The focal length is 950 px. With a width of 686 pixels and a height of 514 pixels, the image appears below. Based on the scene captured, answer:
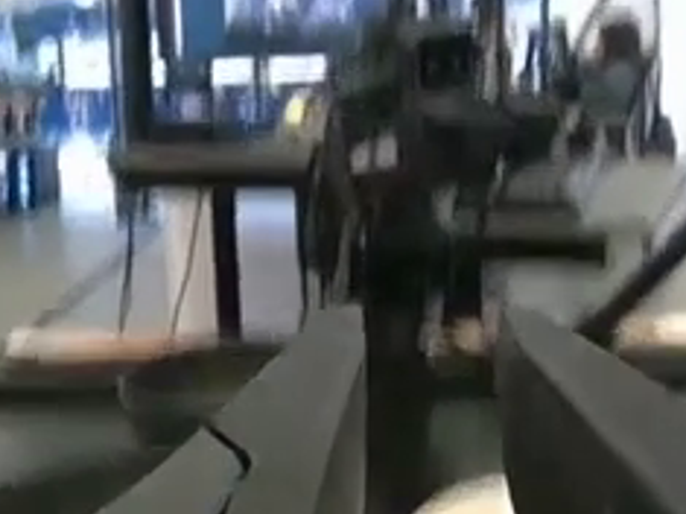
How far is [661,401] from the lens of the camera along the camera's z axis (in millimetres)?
80

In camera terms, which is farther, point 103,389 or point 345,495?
point 103,389

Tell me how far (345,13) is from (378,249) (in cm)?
98.8

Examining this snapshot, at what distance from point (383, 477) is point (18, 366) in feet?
1.221

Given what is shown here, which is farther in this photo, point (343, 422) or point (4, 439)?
point (4, 439)

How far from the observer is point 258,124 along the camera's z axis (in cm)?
146.1

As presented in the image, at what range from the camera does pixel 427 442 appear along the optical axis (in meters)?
0.678

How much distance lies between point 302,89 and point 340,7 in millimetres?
203

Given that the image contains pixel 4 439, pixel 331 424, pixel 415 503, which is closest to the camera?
pixel 331 424

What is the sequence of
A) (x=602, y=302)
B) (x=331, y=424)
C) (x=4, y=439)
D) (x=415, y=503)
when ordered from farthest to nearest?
(x=602, y=302)
(x=4, y=439)
(x=415, y=503)
(x=331, y=424)

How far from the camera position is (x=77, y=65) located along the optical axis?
5.624 meters

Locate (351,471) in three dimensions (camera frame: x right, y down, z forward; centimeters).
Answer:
(0.1, 1.9, 8.4)

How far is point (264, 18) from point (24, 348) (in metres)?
0.739

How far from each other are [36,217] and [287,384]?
245.35 inches

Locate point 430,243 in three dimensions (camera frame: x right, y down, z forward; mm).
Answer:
(70, -11, 765)

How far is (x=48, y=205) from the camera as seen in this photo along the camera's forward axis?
588.2 centimetres

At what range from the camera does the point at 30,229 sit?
19.398ft

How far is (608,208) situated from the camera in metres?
1.200

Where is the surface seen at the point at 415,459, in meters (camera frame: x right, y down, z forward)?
(0.049, 0.137, 0.652)

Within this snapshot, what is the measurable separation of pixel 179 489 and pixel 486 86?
600mm

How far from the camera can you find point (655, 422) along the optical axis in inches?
2.99

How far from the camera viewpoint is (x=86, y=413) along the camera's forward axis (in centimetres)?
75.9
